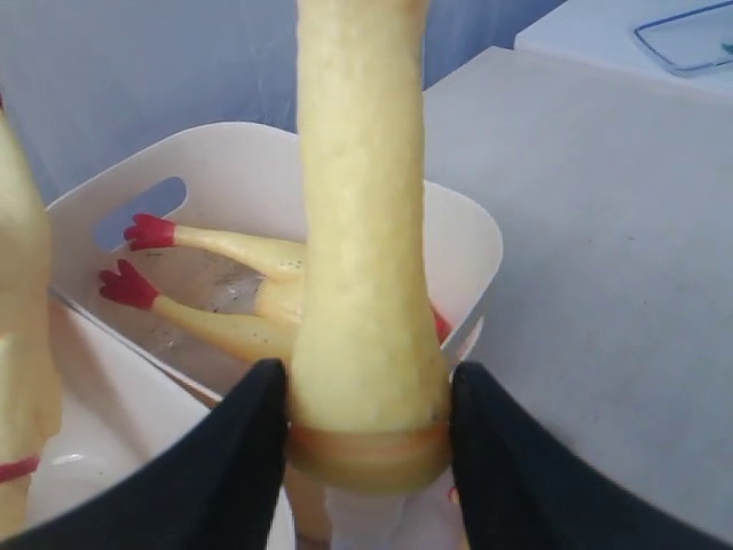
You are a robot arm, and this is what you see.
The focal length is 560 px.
true width of the red feet at pixel (128, 289): 0.02 m
camera depth of the red feet at pixel (128, 289): 0.36 m
